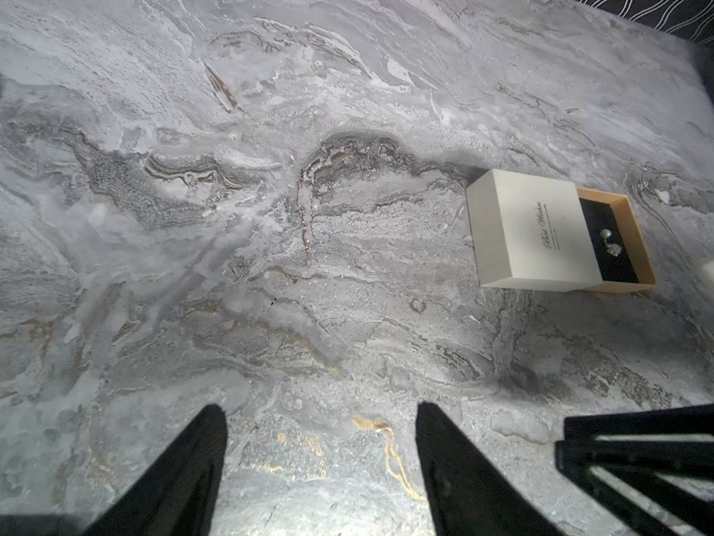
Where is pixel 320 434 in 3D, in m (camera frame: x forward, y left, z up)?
(0.202, 0.026, -0.103)

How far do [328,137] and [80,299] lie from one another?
0.716ft

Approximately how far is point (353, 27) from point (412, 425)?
0.360 meters

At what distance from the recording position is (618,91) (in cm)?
45.0

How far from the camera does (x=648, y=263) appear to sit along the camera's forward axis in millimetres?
311

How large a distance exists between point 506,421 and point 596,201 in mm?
225

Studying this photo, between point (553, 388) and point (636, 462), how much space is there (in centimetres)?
12.5

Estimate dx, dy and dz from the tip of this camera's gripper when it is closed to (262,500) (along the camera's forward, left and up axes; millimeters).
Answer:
(85, 46, -85)

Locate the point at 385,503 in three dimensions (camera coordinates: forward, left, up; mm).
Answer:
(206, -17, -144)

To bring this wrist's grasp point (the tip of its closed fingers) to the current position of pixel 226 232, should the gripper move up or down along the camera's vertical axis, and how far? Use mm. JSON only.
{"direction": "up", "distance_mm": 71}

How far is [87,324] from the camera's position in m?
0.169

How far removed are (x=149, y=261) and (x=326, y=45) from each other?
257 millimetres

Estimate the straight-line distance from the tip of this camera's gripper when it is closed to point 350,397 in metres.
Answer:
0.125

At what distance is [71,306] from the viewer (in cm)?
16.8

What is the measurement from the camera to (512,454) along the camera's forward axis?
24.8 centimetres

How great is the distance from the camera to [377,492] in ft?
0.677

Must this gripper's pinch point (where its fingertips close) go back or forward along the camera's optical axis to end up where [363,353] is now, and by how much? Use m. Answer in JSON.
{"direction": "forward", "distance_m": 0.130}

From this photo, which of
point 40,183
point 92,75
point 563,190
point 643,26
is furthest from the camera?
point 643,26

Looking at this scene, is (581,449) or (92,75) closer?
(581,449)

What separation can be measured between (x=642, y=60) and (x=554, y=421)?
0.545m

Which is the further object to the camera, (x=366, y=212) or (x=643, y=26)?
(x=643, y=26)

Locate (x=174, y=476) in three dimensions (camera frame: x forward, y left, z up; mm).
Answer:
(64, 41, -43)

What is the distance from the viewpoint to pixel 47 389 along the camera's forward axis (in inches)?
6.11

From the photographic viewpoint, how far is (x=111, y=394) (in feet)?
0.543

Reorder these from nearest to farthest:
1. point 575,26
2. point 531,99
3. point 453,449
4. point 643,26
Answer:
point 453,449 < point 531,99 < point 575,26 < point 643,26

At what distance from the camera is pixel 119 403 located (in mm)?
166

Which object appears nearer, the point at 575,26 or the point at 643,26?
the point at 575,26
